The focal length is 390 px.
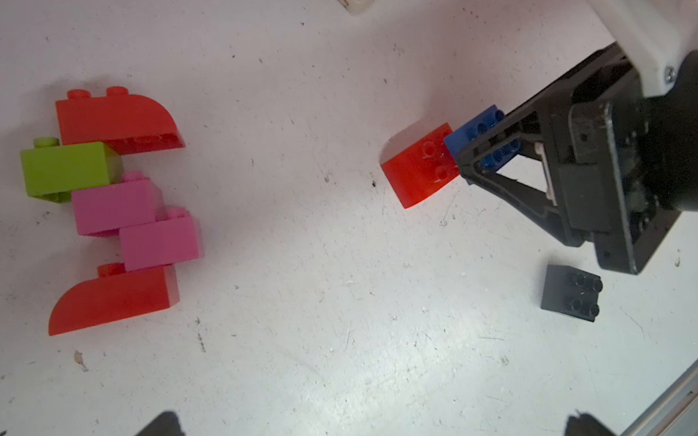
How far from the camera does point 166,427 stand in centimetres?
9.1

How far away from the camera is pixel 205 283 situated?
0.219m

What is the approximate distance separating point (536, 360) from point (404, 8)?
0.818ft

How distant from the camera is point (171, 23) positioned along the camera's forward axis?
22.4cm

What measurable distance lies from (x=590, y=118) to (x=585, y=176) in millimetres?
22

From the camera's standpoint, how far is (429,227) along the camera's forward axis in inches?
10.11

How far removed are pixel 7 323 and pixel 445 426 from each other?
24.6 cm

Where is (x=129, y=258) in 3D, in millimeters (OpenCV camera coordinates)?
(-100, 17, 183)

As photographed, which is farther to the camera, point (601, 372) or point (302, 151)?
point (601, 372)

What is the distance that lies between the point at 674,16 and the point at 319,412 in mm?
241

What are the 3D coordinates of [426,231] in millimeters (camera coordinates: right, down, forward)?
(52, 9, 256)

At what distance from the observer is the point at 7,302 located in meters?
0.196

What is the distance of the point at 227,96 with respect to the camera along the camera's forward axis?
22.9cm

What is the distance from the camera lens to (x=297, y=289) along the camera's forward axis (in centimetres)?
23.1

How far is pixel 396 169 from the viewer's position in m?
0.247

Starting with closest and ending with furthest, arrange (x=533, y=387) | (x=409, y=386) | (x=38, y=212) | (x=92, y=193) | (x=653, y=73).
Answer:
(x=653, y=73), (x=92, y=193), (x=38, y=212), (x=409, y=386), (x=533, y=387)

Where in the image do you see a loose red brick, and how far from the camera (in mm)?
(416, 168), 243 mm
